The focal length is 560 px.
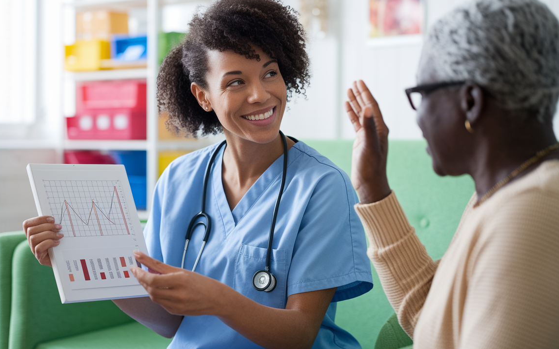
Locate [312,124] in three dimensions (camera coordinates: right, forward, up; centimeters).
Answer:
(19, 326, 29)

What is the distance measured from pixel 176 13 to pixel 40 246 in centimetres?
276

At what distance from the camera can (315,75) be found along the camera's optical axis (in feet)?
10.4

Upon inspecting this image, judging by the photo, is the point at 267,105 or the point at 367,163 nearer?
the point at 367,163

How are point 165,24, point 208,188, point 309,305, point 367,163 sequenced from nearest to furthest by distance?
point 367,163, point 309,305, point 208,188, point 165,24

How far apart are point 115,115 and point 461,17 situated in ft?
8.39

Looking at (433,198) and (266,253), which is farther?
(433,198)

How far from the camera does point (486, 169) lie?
2.30ft

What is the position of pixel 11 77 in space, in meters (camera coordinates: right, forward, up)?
(-1.59, 3.34, 0.57)

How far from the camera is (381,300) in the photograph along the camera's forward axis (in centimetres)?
156

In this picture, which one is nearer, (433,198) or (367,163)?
(367,163)

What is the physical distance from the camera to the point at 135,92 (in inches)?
115

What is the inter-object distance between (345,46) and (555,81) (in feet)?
8.19

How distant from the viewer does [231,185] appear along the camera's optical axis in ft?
4.38

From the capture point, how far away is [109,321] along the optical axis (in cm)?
175

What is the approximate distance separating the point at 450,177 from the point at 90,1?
2378 millimetres

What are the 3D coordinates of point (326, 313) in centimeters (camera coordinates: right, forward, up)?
(10, 116, -29)

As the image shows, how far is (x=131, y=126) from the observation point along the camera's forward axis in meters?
2.95

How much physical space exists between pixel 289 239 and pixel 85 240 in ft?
1.33

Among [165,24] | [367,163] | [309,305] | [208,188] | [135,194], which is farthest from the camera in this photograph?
[165,24]

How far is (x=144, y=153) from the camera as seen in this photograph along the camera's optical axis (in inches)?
121

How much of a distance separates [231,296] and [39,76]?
116 inches

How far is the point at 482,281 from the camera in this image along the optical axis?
63 cm
